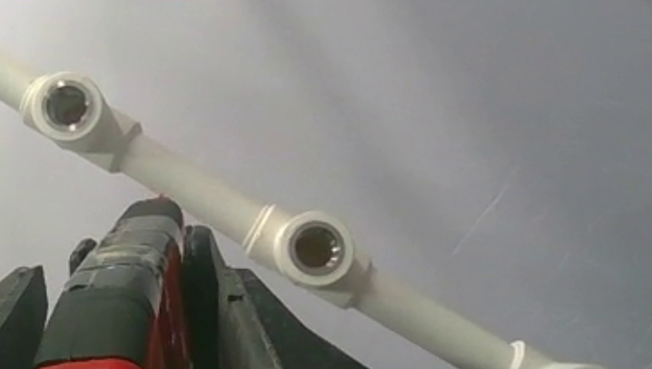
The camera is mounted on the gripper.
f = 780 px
<question>What distance separates the surface at (448,273) from the surface at (572,223)? (in metres) Roughly is fine.</question>
<answer>0.12</answer>
<question>depth of the surface at (586,264)
(in metres) Roughly is fine.</question>
<answer>0.73</answer>
<question>Which one is more distant from the lens: the surface at (471,269) or the surface at (371,308)?</question>
<answer>surface at (471,269)</answer>
<question>Quick check: how far is the surface at (479,208) from the surface at (371,308)? (in metres) Roughly is fine.</question>
<answer>0.33</answer>
<question>What is the distance between the camera and the surface at (479,208)? (in metres) Roughly is fine.</question>
<answer>0.73</answer>
<question>If I'm looking through this camera, how far away is the surface at (448,273)? (in metres) Roughly is fine.</question>
<answer>0.73</answer>
